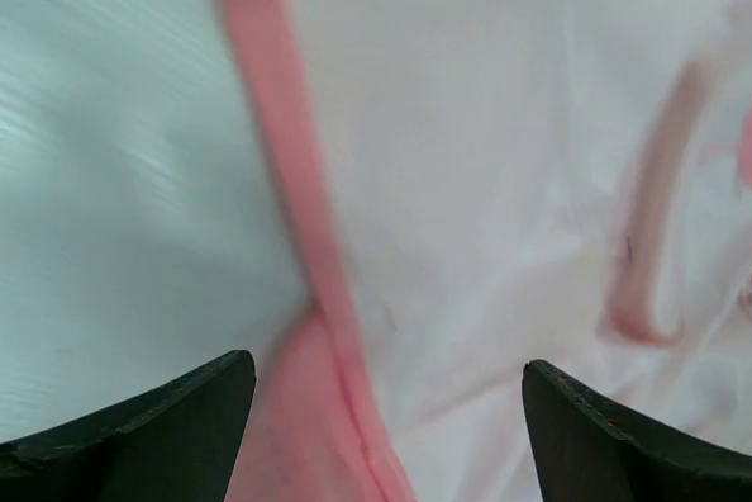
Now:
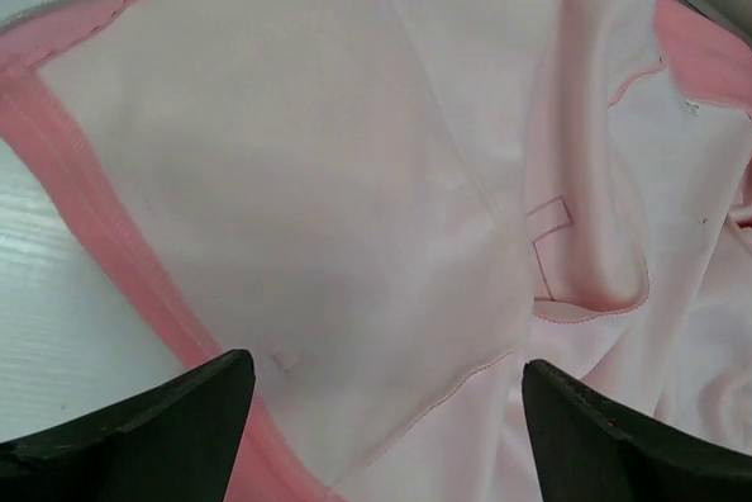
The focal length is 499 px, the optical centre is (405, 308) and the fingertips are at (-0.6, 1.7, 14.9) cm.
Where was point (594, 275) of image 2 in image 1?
[644, 310]
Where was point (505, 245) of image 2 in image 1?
[585, 264]
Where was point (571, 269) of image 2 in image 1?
[617, 300]
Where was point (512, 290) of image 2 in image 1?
[579, 305]
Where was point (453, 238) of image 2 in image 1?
[550, 248]
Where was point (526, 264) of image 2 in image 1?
[597, 285]
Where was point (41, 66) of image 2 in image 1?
out of view
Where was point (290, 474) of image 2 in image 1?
[364, 417]
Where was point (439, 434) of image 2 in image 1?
[491, 412]
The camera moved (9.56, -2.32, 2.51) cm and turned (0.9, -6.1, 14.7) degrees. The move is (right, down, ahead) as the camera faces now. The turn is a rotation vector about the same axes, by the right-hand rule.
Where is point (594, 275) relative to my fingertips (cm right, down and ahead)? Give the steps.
Same point in image 1: (644, 310)
Lens distortion: small
Without the rotation = (644, 310) rotated by (-0.9, 6.1, -14.7) degrees = (705, 247)
Disparity in x = 705 - 594 = 111 px
Pixels from centre = 705 - 405 = 300 px
Depth = (focal length * move right - pixels from centre * move ahead) / disparity = (499 * 9.56 - 300 * 2.51) / 111 = (4770.44 - 753) / 111 = 4017.44 / 111 = 36.2 cm
Right of the camera = (x - centre x) * depth / focal length = (594 - 405) * 36.2 / 499 = 13.7 cm
Down from the camera = (y - centre y) * depth / focal length = (275 - 308) * 36.2 / 499 = -2.4 cm
Offset = (right, down, depth) - fingertips = (13.7, -2.4, 36.2) - (-0.6, 1.7, 14.9) = (14.3, -4.1, 21.3) cm
Would the fingertips close on that exact spot? no
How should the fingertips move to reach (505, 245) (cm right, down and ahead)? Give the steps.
Same point in image 1: (585, 264)
Lens distortion: small
Without the rotation = (585, 264) rotated by (-0.9, 6.1, -14.7) degrees = (630, 217)
Disparity in x = 630 - 505 = 125 px
Pixels from centre = 630 - 405 = 225 px
Depth = (focal length * move right - pixels from centre * move ahead) / disparity = (499 * 9.56 - 225 * 2.51) / 125 = (4770.44 - 564.75) / 125 = 4205.69 / 125 = 33.6 cm
Right of the camera = (x - centre x) * depth / focal length = (505 - 405) * 33.6 / 499 = 6.7 cm
Down from the camera = (y - centre y) * depth / focal length = (245 - 308) * 33.6 / 499 = -4.2 cm
Offset = (right, down, depth) - fingertips = (6.7, -4.2, 33.6) - (-0.6, 1.7, 14.9) = (7.3, -5.9, 18.7) cm
Would the fingertips close on that exact spot? no
